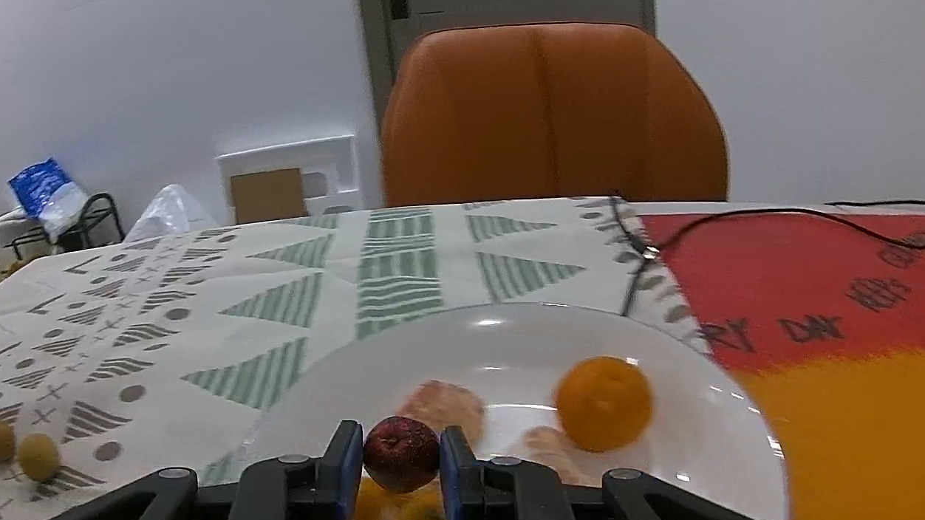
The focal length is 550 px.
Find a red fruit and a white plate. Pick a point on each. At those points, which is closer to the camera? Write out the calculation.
Red fruit: at (399, 447), depth ≈ 12.8 cm
White plate: at (707, 441), depth ≈ 19.3 cm
Compare the depths: 12.8 < 19.3
Answer: red fruit
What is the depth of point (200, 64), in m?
1.57
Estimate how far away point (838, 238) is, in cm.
38.2
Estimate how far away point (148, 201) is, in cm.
181.0
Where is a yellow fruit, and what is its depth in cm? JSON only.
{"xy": [604, 397], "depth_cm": 21.1}
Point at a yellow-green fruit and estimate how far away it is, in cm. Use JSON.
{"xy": [38, 454], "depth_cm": 24.4}
